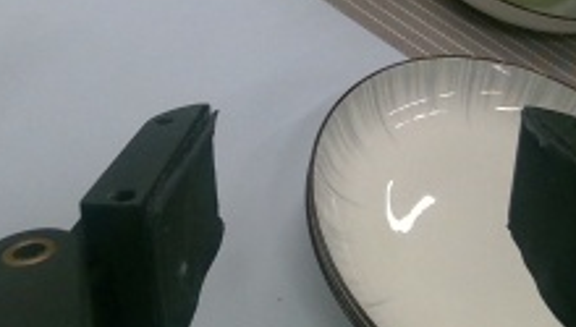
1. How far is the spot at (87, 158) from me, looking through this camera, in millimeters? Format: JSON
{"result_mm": 266}
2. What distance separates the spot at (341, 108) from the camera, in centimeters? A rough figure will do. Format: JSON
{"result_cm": 25}
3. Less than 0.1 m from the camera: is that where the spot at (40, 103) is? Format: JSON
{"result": false}
